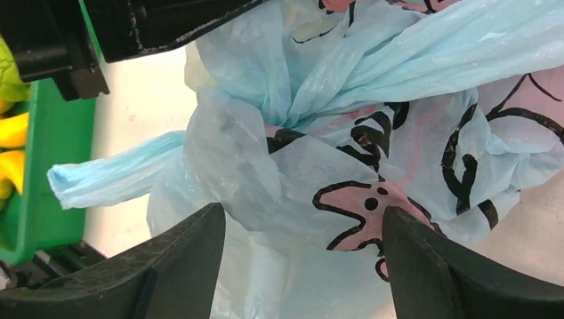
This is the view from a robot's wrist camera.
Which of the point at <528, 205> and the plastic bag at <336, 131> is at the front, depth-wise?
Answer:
plastic bag at <336, 131>
